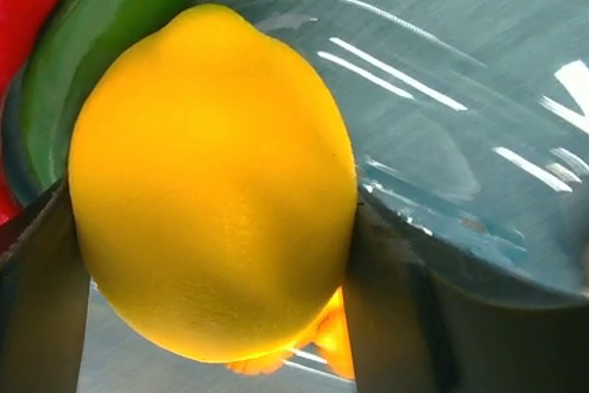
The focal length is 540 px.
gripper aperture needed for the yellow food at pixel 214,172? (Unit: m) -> 0.068 m.
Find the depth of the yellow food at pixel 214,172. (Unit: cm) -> 10.5 cm.
